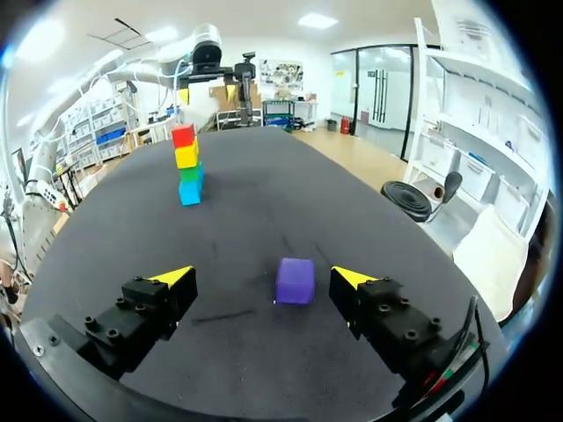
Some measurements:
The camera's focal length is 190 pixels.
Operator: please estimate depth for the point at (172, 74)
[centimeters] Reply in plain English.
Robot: Relative to the camera, the point at (172, 74) sits at a depth of 42.1 centimeters.
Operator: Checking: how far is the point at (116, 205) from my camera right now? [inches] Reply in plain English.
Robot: The camera sees the point at (116, 205) at a depth of 11.2 inches.
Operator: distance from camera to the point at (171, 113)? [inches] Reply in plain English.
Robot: The range from the camera to the point at (171, 113) is 109.7 inches.
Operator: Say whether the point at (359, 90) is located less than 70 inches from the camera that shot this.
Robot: No.
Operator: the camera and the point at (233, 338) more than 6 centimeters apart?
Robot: Yes.
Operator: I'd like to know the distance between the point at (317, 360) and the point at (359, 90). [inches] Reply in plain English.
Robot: distance from the point at (317, 360) to the point at (359, 90) is roughly 190.5 inches
